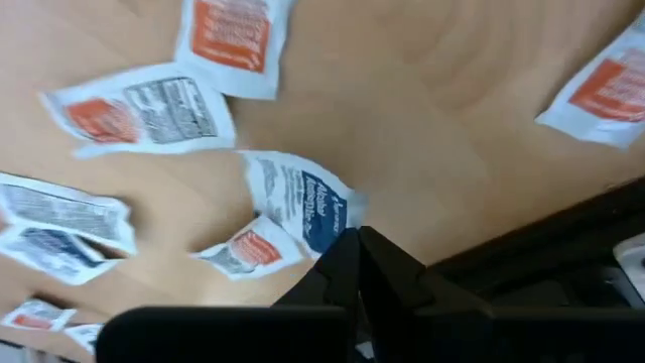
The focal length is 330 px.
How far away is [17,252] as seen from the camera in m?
0.168

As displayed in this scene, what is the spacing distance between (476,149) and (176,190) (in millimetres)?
117

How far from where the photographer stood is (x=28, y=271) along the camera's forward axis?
185 mm

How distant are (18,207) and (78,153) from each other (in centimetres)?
5.2

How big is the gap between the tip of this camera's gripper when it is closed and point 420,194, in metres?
0.037

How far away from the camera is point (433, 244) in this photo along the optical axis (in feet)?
0.491

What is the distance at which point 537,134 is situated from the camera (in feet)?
0.354

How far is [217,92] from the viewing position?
10.3 cm

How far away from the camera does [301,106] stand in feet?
0.347

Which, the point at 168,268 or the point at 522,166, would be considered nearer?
the point at 522,166

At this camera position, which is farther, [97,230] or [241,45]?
[97,230]

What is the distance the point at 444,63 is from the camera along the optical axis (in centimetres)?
9.4

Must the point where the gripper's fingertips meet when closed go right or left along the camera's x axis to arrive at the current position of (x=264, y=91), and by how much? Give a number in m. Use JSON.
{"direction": "left", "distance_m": 0.029}

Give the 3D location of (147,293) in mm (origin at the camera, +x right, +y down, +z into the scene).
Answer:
(-107, 67, 196)

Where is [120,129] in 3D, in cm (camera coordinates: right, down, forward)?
(-7.2, -1.9, 11.5)

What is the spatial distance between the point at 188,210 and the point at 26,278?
0.134 m

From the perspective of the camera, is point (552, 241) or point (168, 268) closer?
point (552, 241)

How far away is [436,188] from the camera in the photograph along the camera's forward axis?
12.6cm

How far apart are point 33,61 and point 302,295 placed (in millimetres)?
111

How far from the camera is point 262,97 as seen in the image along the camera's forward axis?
10.4 centimetres

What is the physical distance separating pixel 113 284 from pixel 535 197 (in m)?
0.224

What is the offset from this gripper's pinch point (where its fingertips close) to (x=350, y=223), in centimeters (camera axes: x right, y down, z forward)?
(0.0, -0.3, 1.9)

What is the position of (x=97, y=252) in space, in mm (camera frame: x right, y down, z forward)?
(-117, 35, 166)

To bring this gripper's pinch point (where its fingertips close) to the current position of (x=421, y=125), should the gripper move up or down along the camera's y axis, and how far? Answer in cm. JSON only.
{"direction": "up", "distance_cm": 3.8}
